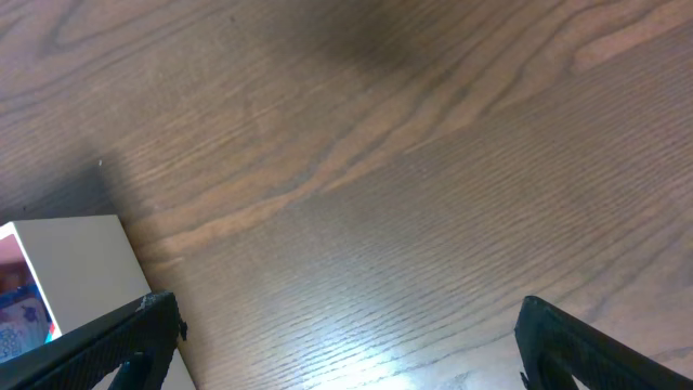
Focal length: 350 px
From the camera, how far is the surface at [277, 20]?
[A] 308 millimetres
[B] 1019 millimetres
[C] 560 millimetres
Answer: A
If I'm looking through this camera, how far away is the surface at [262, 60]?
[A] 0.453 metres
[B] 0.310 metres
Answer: B
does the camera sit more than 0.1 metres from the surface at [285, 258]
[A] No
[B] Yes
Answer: B
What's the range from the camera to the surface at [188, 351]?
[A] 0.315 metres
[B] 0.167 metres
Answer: A
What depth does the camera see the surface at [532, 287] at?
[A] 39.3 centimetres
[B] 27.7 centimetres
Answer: B
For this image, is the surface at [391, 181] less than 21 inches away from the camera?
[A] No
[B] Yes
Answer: B
